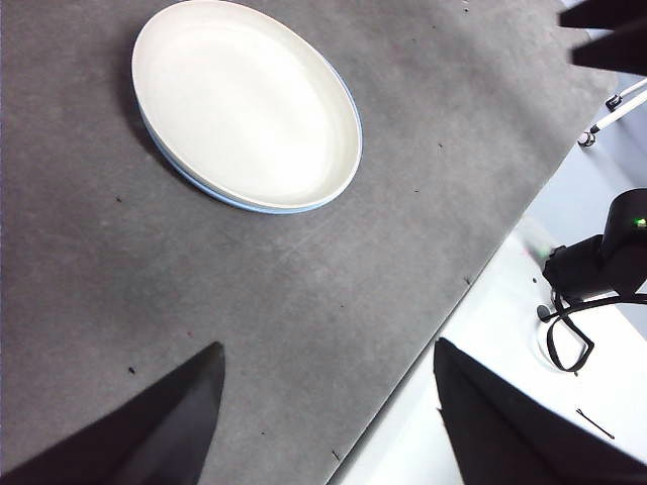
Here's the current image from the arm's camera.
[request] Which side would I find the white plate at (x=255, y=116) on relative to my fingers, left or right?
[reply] The answer is left.
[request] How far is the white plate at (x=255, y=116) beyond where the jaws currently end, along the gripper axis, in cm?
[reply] 32.7 centimetres more.
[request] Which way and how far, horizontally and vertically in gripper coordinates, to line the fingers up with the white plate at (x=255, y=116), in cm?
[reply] Go 7.0 centimetres left and 3.3 centimetres up.
